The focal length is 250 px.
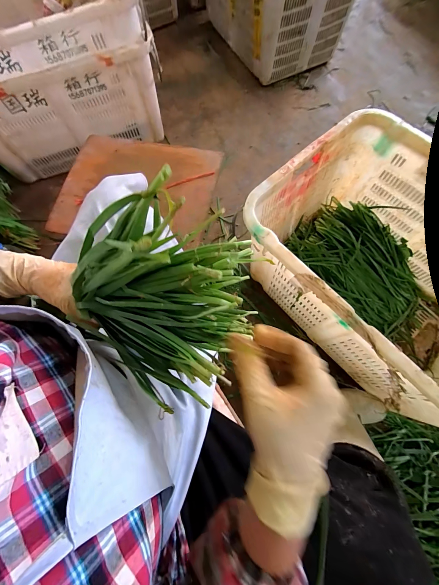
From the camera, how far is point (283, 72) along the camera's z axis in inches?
40.72

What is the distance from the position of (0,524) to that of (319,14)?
1.427 meters

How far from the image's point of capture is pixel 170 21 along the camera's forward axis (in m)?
1.176

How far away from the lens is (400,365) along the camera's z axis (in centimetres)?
43.0

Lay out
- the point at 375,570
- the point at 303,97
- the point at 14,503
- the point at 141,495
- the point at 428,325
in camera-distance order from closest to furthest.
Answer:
1. the point at 14,503
2. the point at 141,495
3. the point at 375,570
4. the point at 428,325
5. the point at 303,97

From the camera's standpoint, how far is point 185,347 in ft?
0.856

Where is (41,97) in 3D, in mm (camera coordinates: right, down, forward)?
(-512, -562, 731)

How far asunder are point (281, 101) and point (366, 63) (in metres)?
0.394

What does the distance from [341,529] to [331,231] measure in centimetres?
68.9

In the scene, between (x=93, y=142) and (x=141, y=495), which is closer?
(x=141, y=495)

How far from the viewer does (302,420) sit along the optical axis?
19.5cm

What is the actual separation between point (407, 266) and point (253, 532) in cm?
83.3

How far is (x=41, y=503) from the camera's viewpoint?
17.0 cm

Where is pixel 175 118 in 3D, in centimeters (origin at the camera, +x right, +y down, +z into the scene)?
(-18.2, -72.1, 104.6)

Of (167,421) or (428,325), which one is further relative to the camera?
(428,325)

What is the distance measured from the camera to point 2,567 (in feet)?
0.455

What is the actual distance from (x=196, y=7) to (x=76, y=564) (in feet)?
6.066

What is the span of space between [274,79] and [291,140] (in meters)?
0.316

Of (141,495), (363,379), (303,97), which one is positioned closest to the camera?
(141,495)

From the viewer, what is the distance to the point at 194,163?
2.295 ft

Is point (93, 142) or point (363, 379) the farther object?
point (93, 142)

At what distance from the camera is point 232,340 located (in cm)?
20.6

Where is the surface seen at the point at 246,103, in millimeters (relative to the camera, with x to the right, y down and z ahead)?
(115, -805, 1080)
